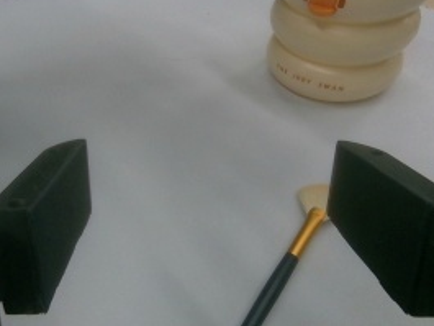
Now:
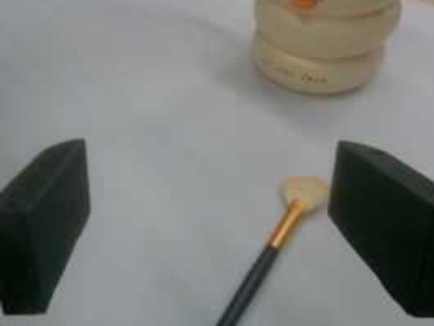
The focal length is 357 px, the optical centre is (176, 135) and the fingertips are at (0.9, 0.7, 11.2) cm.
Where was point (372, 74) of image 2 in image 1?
[389, 83]
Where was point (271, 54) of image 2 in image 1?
[287, 62]
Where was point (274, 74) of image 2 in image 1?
[290, 82]
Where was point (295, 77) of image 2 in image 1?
[312, 85]
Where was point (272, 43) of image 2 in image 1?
[289, 50]
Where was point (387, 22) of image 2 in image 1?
[405, 30]
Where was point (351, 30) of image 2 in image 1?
[369, 38]
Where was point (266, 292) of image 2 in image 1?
[285, 300]
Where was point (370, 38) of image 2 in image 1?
[389, 46]
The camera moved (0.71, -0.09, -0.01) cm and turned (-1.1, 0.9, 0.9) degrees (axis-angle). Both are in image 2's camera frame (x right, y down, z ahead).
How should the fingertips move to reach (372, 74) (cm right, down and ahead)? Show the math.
In image 1: (389, 83)
Lens distortion: small
Corrected for the turn = (389, 83) rotated by (1.1, -0.9, -0.9) degrees = (381, 73)
Parallax in x = 381 - 372 = 9 px, too small to triangulate
Depth by eye ≈ 26.8 cm
Right of the camera = (x - centre x) * depth / focal length = (372 - 176) * 26.8 / 357 = 14.7 cm
Down from the camera = (y - centre y) * depth / focal length = (74 - 135) * 26.8 / 357 = -4.6 cm
From the fingertips = (right, down, depth) - fingertips = (14.7, -4.6, 26.8) - (0.9, 0.7, 11.2) = (13.8, -5.3, 15.6) cm
Is that point where the fingertips would close? no
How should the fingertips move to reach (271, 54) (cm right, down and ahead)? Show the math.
In image 1: (287, 62)
Lens distortion: small
Corrected for the turn = (287, 62) rotated by (1.1, -0.9, -0.9) degrees = (280, 54)
Parallax in x = 280 - 271 = 9 px, too small to triangulate
Depth by eye ≈ 26.9 cm
Right of the camera = (x - centre x) * depth / focal length = (271 - 176) * 26.9 / 357 = 7.2 cm
Down from the camera = (y - centre y) * depth / focal length = (54 - 135) * 26.9 / 357 = -6.1 cm
From the fingertips = (right, down, depth) - fingertips = (7.2, -6.1, 26.9) - (0.9, 0.7, 11.2) = (6.3, -6.8, 15.7) cm
Is that point where the fingertips would close? no
